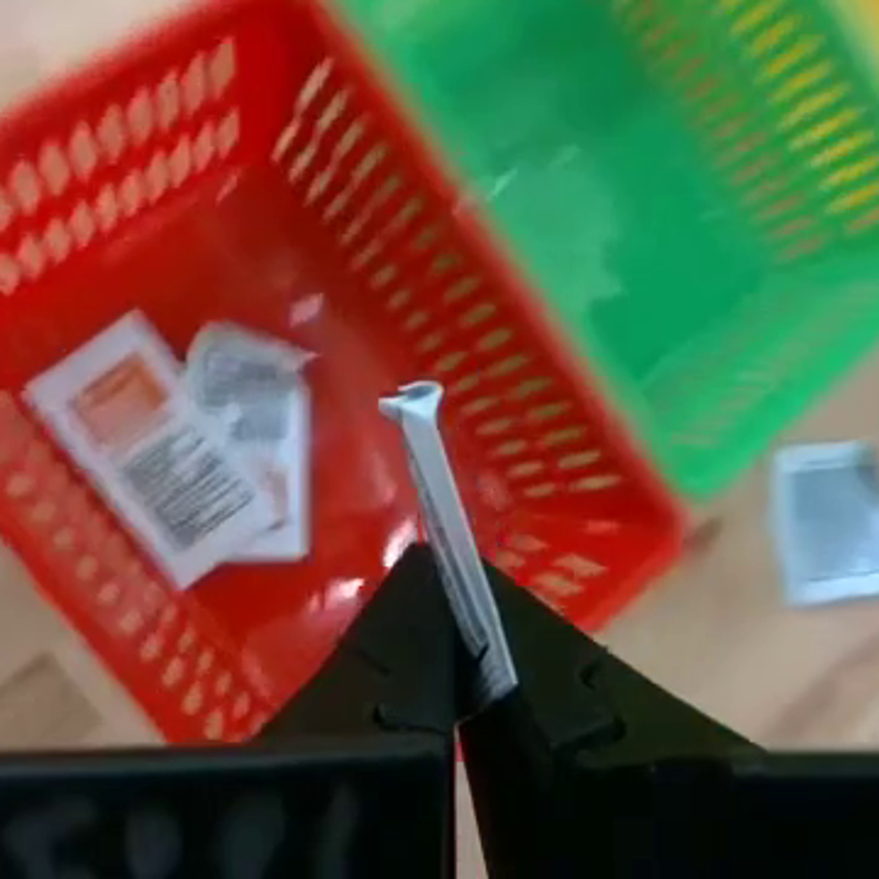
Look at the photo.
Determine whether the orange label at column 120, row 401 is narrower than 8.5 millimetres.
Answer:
Nope.
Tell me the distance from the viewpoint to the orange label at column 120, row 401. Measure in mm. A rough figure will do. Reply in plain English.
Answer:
195 millimetres or so.
